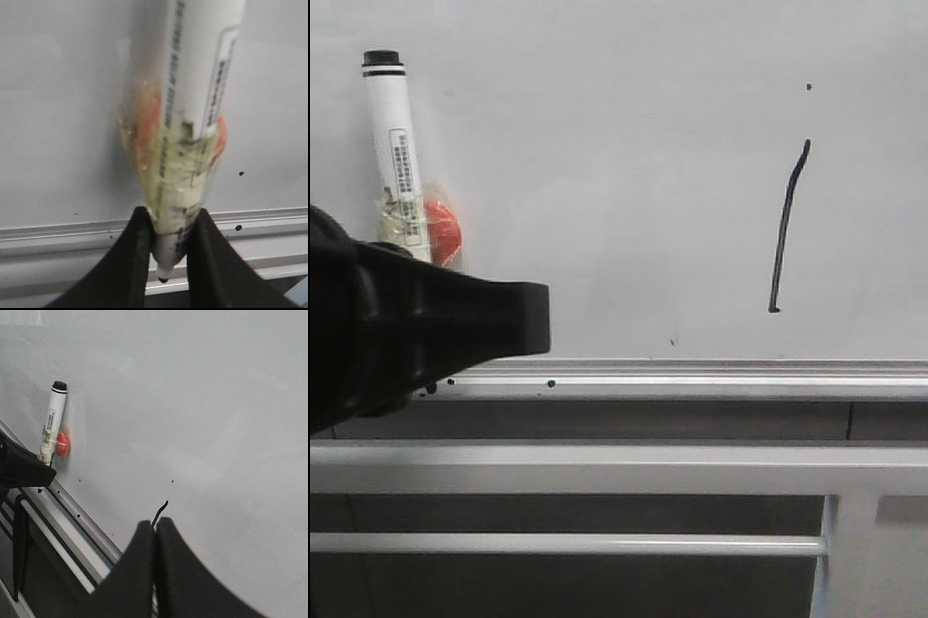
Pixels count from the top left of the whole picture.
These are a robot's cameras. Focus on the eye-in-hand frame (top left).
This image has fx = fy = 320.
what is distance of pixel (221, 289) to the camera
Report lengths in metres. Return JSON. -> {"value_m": 0.068}
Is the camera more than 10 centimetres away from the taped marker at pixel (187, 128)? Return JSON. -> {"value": false}
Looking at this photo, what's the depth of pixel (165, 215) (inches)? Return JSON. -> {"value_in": 4.0}
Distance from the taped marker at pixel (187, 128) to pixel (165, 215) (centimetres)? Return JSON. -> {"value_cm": 3.2}
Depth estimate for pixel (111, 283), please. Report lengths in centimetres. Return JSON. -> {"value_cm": 7.0}
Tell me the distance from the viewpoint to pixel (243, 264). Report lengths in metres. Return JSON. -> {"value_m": 0.079}
